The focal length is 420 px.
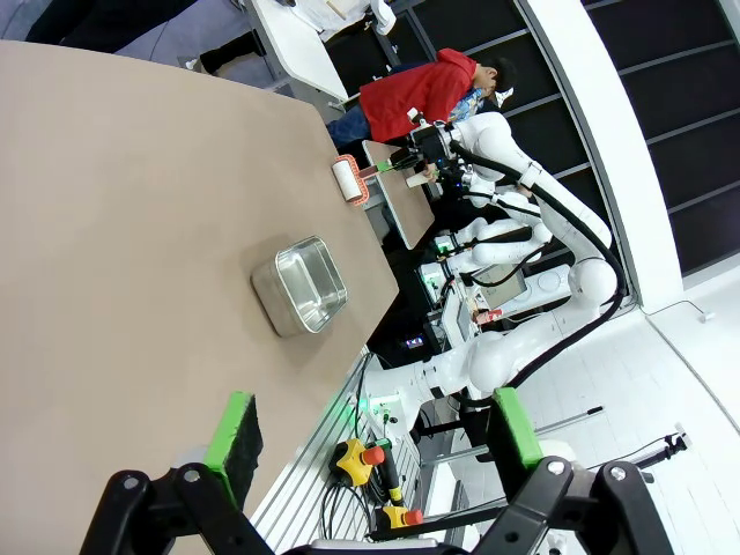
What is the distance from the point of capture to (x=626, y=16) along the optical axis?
3.297m

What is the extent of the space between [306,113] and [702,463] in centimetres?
319.9

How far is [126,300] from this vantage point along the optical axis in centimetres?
37.0

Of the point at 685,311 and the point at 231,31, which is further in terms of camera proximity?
the point at 685,311

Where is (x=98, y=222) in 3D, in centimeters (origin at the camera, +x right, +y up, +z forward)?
(-27.4, 6.2, 36.3)

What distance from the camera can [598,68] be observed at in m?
3.564

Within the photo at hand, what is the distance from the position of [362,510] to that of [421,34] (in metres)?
4.409

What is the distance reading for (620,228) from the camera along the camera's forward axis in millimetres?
4098

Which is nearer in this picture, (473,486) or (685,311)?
(473,486)

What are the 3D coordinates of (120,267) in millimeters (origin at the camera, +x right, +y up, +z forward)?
(-252, 17, 375)

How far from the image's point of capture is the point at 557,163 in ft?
13.858

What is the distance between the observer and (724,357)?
273.1 centimetres

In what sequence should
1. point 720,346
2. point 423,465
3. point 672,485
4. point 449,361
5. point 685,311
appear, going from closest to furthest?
point 449,361 < point 423,465 < point 672,485 < point 720,346 < point 685,311

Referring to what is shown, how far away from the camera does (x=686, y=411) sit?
2579 mm

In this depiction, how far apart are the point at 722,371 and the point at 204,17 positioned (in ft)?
16.049

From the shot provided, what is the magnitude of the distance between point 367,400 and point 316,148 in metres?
0.657

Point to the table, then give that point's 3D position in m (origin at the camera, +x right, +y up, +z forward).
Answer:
(116,230), at (-0.264, 0.056, 0.382)

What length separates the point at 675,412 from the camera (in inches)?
104.13
